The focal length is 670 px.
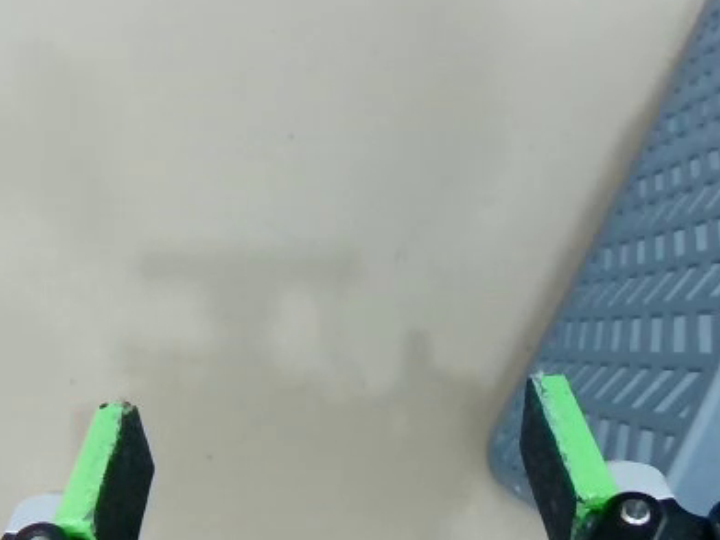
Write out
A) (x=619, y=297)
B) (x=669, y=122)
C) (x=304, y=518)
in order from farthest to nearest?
(x=669, y=122) > (x=304, y=518) > (x=619, y=297)

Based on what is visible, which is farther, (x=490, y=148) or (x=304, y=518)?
(x=490, y=148)

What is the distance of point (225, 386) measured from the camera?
242mm

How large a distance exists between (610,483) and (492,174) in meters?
0.181

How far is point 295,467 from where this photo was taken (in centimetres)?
24.5

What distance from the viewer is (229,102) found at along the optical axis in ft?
0.816

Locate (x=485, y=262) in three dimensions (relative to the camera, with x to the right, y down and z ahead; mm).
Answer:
(50, -3, 264)

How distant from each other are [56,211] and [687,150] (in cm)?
24.1

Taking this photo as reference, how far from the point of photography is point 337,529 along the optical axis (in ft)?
0.808

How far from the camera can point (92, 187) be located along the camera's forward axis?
0.779 feet

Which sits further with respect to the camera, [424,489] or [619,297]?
[424,489]

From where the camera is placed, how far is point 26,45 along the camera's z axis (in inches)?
9.26

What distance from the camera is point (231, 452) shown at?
241 mm

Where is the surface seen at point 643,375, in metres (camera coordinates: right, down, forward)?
(0.081, 0.031, 0.178)

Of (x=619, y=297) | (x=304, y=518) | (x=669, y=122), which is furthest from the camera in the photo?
(x=669, y=122)

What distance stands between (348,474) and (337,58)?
162 mm

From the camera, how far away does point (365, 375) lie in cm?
25.2

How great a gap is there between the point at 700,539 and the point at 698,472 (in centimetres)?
21.9

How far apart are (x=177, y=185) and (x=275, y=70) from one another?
5.9 centimetres

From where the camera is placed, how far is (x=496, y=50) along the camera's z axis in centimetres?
27.1

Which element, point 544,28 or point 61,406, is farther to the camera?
point 544,28

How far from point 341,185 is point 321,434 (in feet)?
0.310

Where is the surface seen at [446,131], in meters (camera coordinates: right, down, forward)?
(0.035, -0.055, 0.264)
